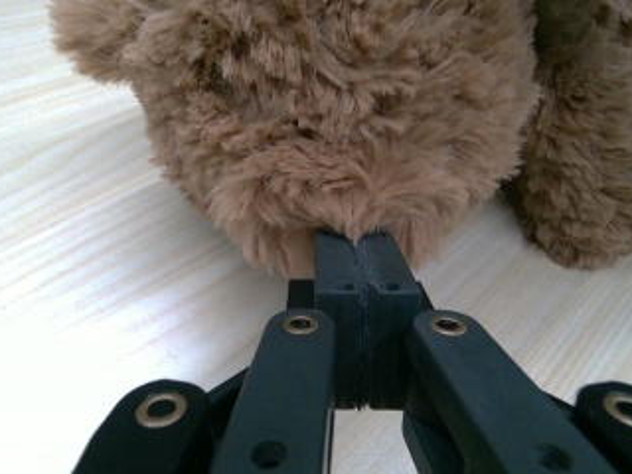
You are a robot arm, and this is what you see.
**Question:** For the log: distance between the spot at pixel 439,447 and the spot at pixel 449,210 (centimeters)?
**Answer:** 5.2 cm

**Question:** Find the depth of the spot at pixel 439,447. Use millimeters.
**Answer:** 67 mm

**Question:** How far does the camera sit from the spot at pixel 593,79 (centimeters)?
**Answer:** 16.5 cm

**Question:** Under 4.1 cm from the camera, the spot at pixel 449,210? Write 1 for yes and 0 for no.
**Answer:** 0

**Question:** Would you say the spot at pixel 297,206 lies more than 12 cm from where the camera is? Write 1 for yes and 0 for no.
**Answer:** 0

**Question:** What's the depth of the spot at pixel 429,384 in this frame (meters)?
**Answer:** 0.064 m

